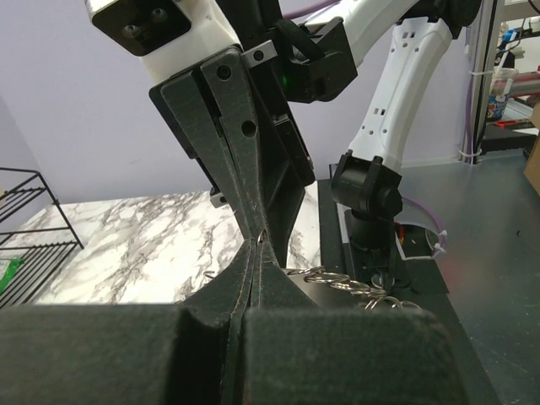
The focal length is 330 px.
Find the distance between the spot at pixel (482, 121) and the camera.
[1] 0.464 meters [2] 0.671 meters
2
I'm wondering how far the spot at pixel (222, 119) is from the spot at pixel (431, 200).
[1] 0.536 meters [2] 0.315 meters
1
Checking: how far is the spot at pixel (93, 134) from my camera right now?
[1] 0.792 meters [2] 0.451 meters [3] 0.257 meters [4] 0.146 meters
1
What's the distance from my viewpoint to the spot at pixel (138, 116)?
[1] 0.757 meters [2] 0.329 meters [3] 0.217 meters [4] 0.499 meters
1
